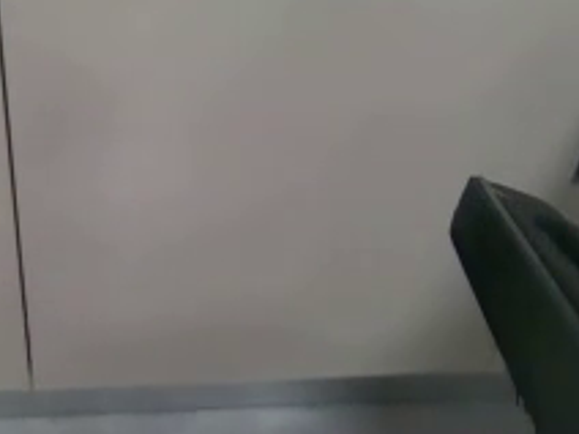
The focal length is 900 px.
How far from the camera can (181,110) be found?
1.903ft

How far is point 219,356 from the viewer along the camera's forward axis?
2.495 feet

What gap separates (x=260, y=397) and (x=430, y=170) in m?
0.325

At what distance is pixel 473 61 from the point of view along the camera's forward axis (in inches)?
24.16

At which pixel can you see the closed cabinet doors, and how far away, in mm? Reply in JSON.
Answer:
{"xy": [12, 55], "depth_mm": 521}

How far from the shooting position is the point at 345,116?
618mm

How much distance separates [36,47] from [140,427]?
0.448 meters

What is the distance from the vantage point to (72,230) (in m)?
0.627

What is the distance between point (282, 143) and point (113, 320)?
20.3 cm

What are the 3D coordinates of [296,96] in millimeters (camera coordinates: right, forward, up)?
(0, 597, 78)

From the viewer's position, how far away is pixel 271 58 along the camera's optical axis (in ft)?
1.879

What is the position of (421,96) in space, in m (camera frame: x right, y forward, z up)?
(0.080, 0.623, 0.078)

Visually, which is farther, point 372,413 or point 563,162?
point 372,413

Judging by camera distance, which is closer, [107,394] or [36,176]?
[36,176]

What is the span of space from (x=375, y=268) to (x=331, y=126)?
0.152m

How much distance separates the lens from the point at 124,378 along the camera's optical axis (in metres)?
0.750

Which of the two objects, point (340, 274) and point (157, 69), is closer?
point (157, 69)

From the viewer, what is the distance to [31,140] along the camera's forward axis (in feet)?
1.855
